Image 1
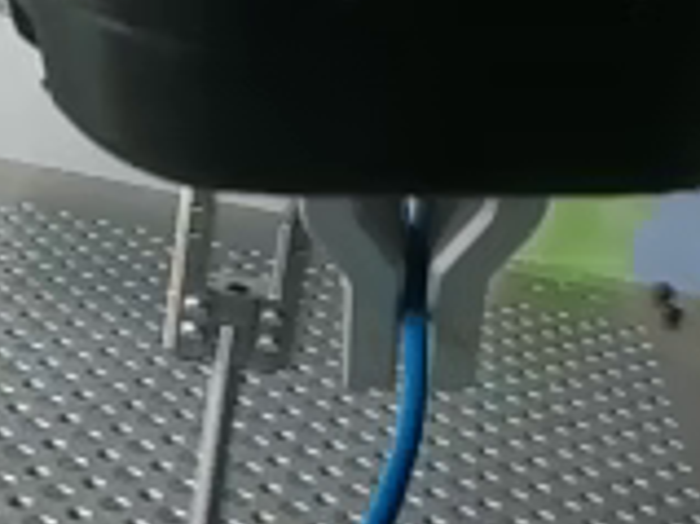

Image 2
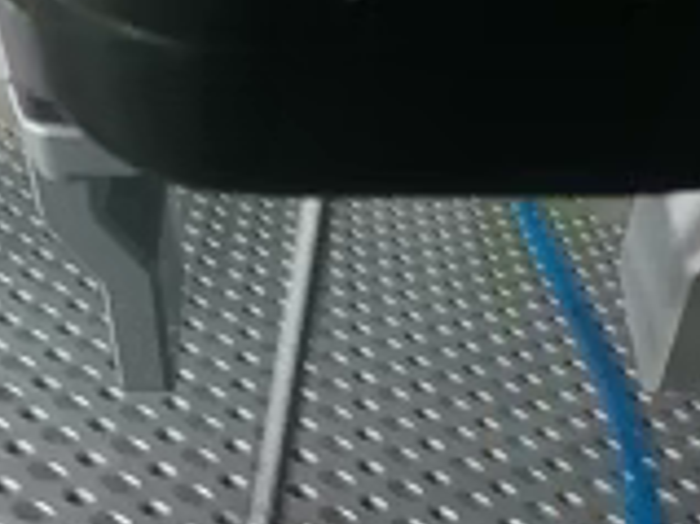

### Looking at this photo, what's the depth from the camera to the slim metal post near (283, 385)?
12.7 inches

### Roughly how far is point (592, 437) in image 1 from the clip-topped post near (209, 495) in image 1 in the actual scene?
10.0 inches

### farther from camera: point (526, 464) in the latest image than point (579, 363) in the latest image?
No

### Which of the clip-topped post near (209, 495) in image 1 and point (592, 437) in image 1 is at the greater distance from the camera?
Point (592, 437) in image 1

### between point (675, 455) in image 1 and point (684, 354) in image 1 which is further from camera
Point (684, 354) in image 1

